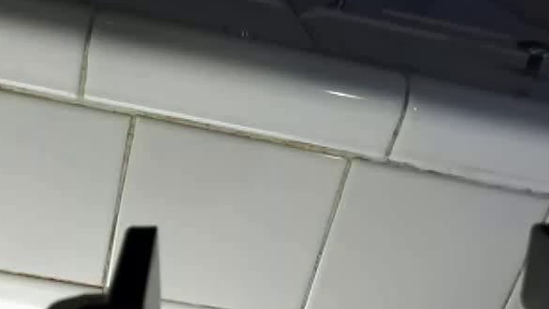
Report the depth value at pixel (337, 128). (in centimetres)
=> I'd estimate 33.8 centimetres.
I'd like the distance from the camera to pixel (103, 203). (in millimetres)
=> Somewhere near 343 millimetres.
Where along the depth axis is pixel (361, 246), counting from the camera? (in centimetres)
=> I'd estimate 36.9 centimetres.
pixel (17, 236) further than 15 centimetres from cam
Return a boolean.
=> true
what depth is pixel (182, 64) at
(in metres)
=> The depth is 0.321 metres.
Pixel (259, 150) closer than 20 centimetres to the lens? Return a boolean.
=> false
